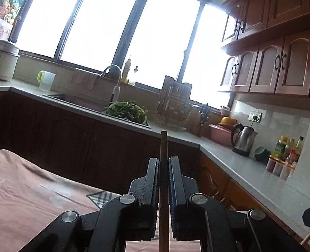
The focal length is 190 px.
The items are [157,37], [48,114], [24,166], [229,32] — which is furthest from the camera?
[157,37]

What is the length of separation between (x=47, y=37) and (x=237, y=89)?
2022 mm

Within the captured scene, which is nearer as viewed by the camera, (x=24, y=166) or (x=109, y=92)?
(x=24, y=166)

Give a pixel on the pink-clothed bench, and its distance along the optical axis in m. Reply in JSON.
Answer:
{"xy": [16, 189], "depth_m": 0.303}

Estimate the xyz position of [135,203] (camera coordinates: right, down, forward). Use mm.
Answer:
(-9, 35, 81)

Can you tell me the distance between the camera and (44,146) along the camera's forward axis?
1155 mm

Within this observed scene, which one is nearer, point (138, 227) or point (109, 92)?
point (138, 227)

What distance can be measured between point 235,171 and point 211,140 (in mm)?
804

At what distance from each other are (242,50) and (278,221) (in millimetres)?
1479

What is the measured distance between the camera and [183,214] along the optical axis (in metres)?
0.078

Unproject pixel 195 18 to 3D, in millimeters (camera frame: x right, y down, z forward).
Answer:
(459, -1217, 1870)

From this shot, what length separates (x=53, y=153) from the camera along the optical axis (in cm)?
117.4

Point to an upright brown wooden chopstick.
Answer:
(163, 147)

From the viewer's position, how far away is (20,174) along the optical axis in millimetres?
359

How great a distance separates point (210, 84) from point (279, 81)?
1065 mm

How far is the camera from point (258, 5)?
44.06 inches

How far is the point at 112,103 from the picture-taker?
5.074ft

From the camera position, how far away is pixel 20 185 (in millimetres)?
323

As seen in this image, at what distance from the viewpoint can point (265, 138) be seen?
52.75 inches
